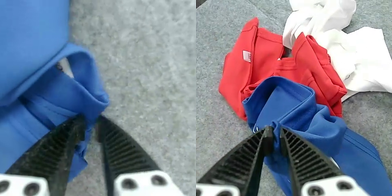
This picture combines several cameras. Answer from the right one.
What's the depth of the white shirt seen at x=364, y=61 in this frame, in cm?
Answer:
approx. 29.1 centimeters
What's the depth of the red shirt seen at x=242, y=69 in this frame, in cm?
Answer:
approx. 28.6 centimeters
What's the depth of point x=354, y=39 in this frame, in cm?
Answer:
approx. 32.1 centimeters
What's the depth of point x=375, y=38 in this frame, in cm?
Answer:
approx. 31.9 centimeters
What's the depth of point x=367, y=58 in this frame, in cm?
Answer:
approx. 29.3 centimeters
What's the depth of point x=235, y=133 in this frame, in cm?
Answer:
approx. 28.2 centimeters
